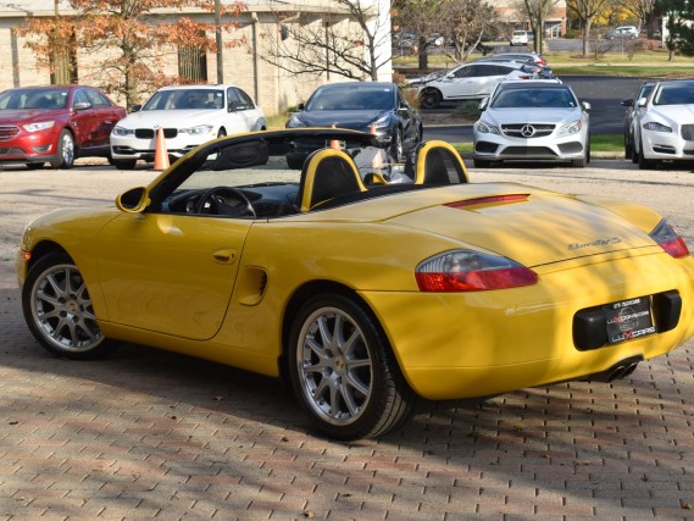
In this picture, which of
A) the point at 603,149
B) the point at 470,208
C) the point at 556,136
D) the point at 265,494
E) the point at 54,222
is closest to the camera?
the point at 265,494

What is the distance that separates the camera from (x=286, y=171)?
24.1 ft

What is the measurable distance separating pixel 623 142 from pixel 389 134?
8391 millimetres

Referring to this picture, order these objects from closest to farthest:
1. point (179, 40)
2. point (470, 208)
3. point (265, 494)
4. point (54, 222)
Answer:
1. point (265, 494)
2. point (470, 208)
3. point (54, 222)
4. point (179, 40)

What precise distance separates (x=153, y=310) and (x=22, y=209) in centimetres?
1021

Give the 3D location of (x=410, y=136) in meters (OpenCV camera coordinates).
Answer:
(1.15, -2.25, 23.93)

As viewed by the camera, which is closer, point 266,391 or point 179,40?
point 266,391

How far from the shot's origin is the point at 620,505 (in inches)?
205

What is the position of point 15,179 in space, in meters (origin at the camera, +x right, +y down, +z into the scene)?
(-5.45, -1.32, 21.76)

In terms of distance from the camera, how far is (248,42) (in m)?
41.1

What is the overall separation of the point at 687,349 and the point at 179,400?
3174mm

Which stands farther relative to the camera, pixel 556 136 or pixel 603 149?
pixel 603 149

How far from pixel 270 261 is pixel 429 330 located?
1050 mm

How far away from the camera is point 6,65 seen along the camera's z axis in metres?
42.9

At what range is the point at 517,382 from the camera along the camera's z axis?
5858 millimetres

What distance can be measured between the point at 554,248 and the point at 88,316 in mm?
3103

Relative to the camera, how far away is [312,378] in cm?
639

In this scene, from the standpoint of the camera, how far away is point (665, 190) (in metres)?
17.9

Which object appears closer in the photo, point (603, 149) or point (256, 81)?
point (603, 149)

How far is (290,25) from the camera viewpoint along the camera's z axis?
142ft

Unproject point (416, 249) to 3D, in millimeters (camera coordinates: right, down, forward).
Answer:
(313, -49, 5947)

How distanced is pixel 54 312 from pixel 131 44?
1167 inches

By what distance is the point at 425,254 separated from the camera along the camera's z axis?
5.91 meters
